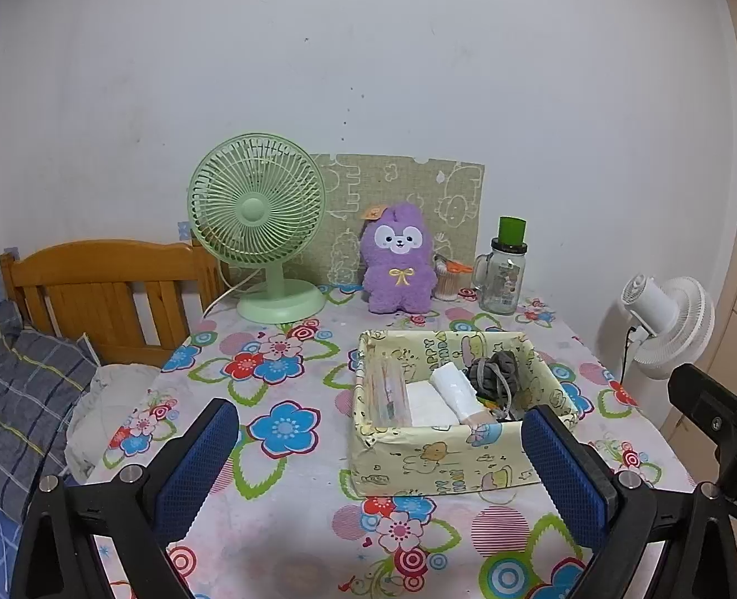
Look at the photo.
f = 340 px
The surface at [535, 296] lies at roughly 723 mm from the camera.
The surface at [156, 333] lies at roughly 785 mm from the camera.
The depth gap between the surface at [415, 443] and the farther surface at [534, 302] is 458 mm.
Of the surface at [617, 255] and the surface at [514, 69], the one in front from the camera's view is the surface at [514, 69].
The surface at [352, 131] appears at a camera distance of 630 mm.
Measured in 3D, the distance from the surface at [514, 69] to the surface at [534, 302] is 524 mm.
Going straight from the surface at [352, 131] to the surface at [617, 255] covers 746 mm.
